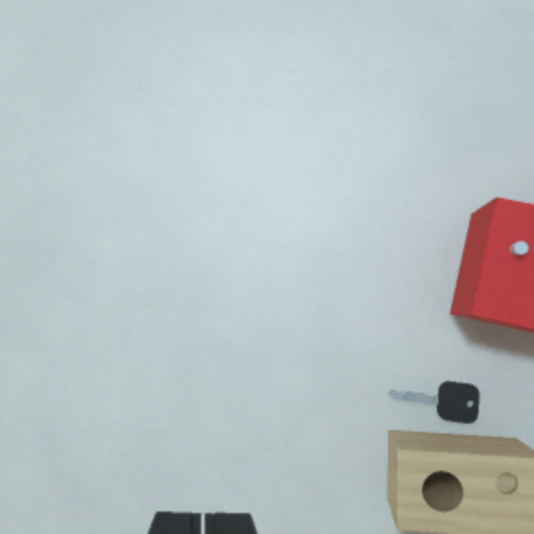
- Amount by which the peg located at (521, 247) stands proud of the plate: 0.009 m
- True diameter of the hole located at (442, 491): 0.021 m
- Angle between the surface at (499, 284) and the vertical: 90 degrees
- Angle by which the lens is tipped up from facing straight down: 6 degrees
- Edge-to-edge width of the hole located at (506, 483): 0.011 m
